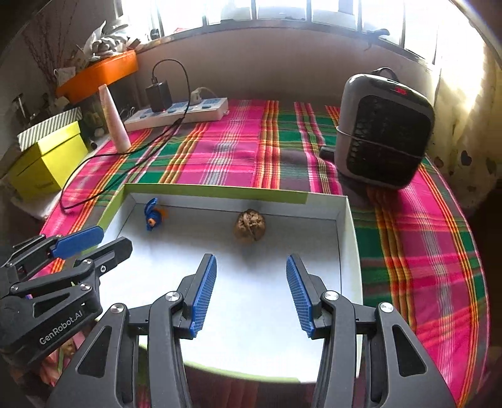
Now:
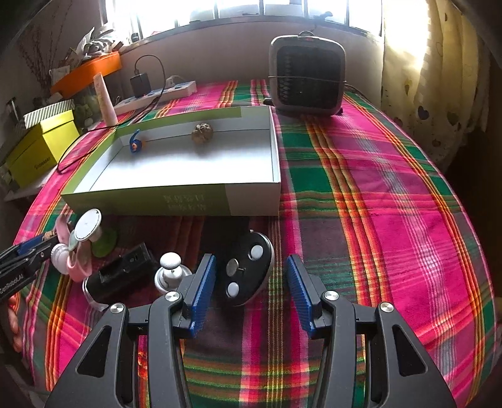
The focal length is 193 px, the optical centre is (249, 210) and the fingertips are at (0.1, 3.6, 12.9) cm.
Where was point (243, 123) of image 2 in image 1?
[305, 209]
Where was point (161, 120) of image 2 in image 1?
[189, 184]
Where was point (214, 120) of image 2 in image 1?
[267, 202]
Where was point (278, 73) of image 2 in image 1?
[354, 132]
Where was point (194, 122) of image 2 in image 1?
[237, 201]
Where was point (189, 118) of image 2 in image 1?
[230, 193]
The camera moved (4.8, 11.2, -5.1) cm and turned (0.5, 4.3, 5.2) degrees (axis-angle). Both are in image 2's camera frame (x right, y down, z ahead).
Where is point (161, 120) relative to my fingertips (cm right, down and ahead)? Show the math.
Same point in image 1: (189, 184)
Lens distortion: too large to triangulate
Estimated depth: about 22.8 cm
Right of the camera: about -12.3 cm
Down from the camera: about -12.6 cm
From the fingertips = (right, down, depth) - fingertips = (-12.3, -12.6, 22.8) - (0.1, 3.6, 12.9) = (-12.4, -16.2, 9.9) cm
If I closed now, would that point be between the fingertips? no
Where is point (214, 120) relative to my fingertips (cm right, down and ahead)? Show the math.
Same point in image 1: (267, 202)
Lens distortion: too large to triangulate
Estimated depth: about 23.1 cm
Right of the camera: about -4.6 cm
Down from the camera: about -11.8 cm
From the fingertips = (right, down, depth) - fingertips = (-4.6, -11.8, 23.1) - (0.1, 3.6, 12.9) = (-4.7, -15.4, 10.2) cm
If I closed now, would that point be between the fingertips? no
